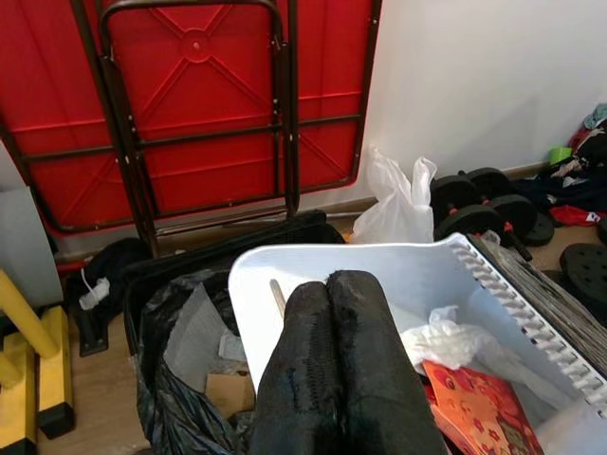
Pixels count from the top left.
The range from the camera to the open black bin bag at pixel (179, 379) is 61.6 centimeters.
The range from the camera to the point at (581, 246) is 120.0 centimeters.
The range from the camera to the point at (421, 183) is 109.3 centimeters.
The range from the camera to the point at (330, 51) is 92.8 centimeters.
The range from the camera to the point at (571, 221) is 135.3 centimeters.
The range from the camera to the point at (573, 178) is 142.9 centimeters.
